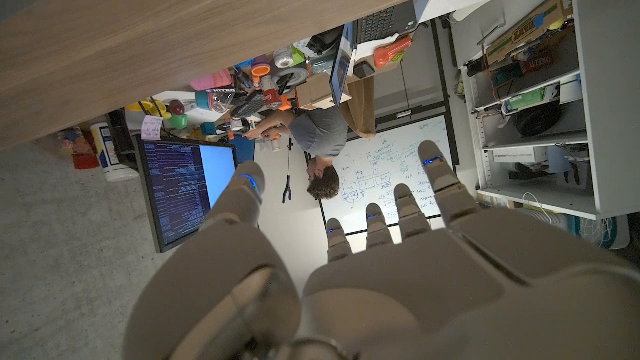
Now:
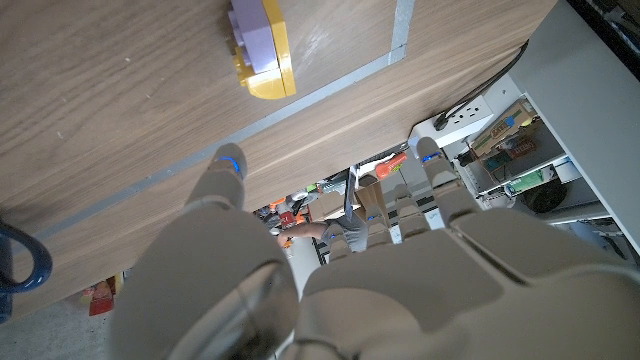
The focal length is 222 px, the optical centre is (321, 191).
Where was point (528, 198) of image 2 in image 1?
[520, 120]
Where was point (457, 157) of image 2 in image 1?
[467, 64]
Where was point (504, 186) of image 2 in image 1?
[502, 103]
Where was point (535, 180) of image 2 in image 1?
[535, 98]
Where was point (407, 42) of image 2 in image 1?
out of view
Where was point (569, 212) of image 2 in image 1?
[553, 137]
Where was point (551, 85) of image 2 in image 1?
out of view
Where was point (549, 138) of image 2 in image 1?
[570, 54]
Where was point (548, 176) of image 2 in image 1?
[549, 95]
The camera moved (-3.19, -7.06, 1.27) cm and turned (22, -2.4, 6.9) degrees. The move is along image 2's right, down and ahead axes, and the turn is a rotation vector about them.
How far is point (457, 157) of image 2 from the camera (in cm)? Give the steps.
Same point in image 1: (467, 64)
Lens distortion: small, but non-square pixels can throw off triangulation
Depth ≈ 187.3 cm
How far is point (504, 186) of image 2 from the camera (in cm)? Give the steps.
Same point in image 1: (502, 103)
Lens distortion: small, but non-square pixels can throw off triangulation
Depth ≈ 157.8 cm
